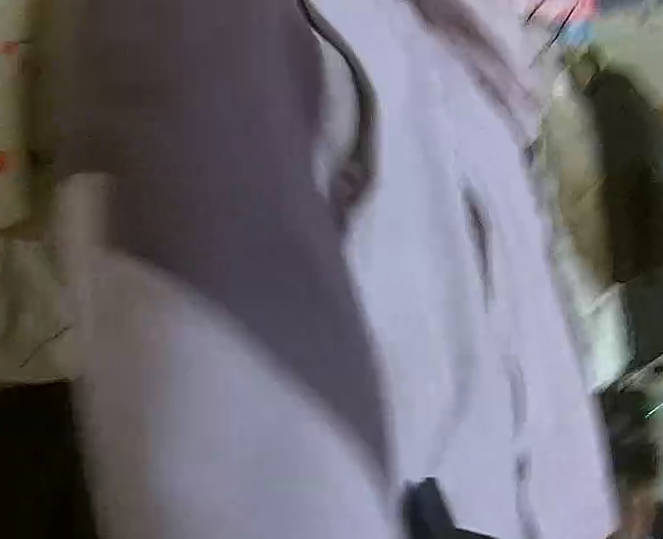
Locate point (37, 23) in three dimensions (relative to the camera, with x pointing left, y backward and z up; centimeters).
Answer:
(6.9, -10.3, 6.3)

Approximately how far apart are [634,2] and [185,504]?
6.710 ft

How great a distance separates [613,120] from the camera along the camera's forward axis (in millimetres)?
866

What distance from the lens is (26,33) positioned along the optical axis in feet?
0.332

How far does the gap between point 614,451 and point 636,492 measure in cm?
6.4

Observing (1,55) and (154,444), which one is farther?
(1,55)

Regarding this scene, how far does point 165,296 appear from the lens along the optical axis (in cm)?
7.0

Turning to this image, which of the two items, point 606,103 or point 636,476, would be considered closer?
point 636,476

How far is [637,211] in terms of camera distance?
2.627ft

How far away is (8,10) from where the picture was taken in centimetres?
9.8

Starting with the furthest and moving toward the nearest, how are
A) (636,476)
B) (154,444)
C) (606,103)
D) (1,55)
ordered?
(606,103)
(636,476)
(1,55)
(154,444)

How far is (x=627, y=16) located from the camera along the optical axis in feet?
5.488

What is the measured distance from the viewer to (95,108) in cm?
8.2

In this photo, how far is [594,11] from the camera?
3.929 ft

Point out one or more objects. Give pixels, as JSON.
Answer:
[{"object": "lilac garment", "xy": [252, 477]}]

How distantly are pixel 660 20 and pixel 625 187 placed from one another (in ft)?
4.946

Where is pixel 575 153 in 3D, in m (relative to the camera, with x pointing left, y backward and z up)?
(-0.436, -0.871, 0.226)

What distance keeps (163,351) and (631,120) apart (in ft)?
3.305
